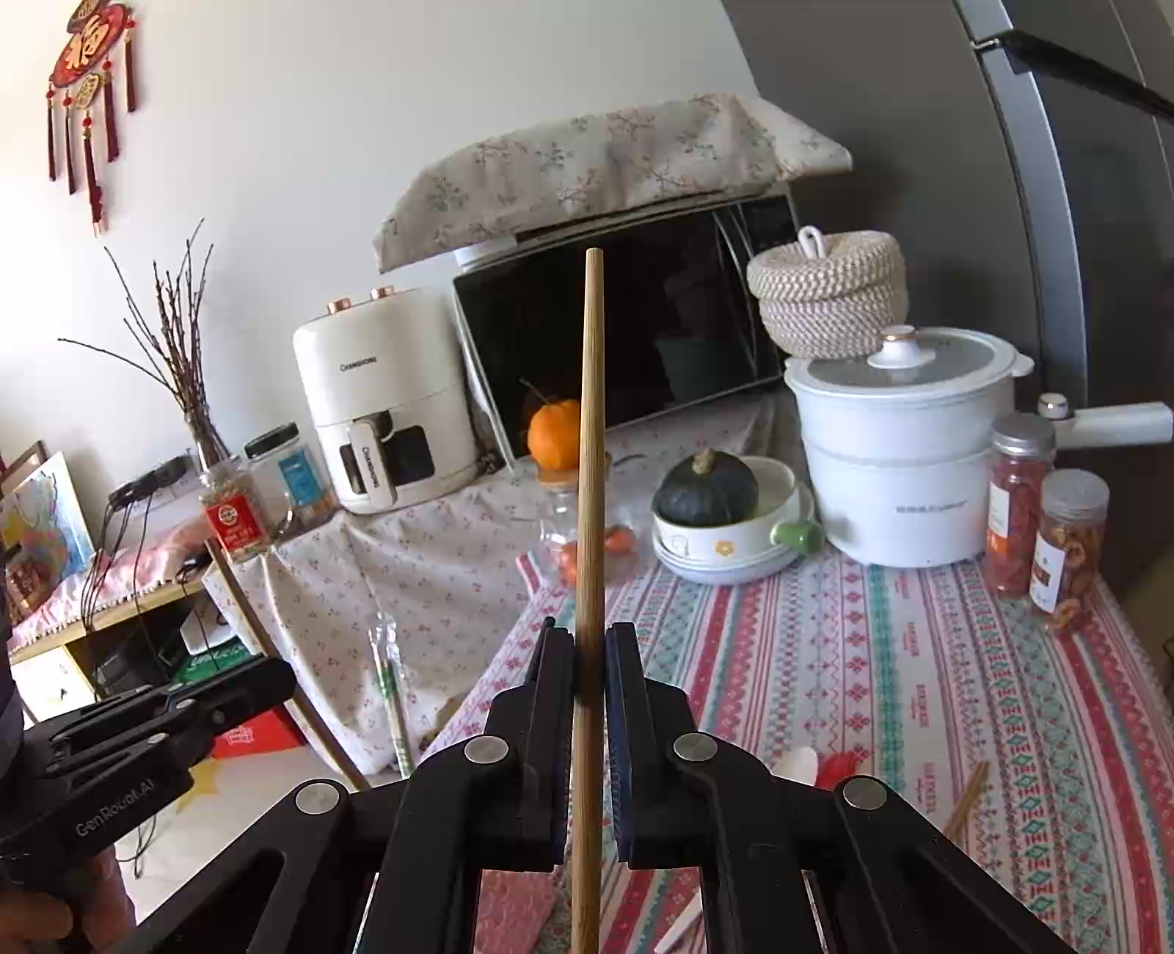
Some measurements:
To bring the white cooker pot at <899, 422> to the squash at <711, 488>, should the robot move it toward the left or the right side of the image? left
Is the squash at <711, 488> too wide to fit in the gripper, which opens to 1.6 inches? yes
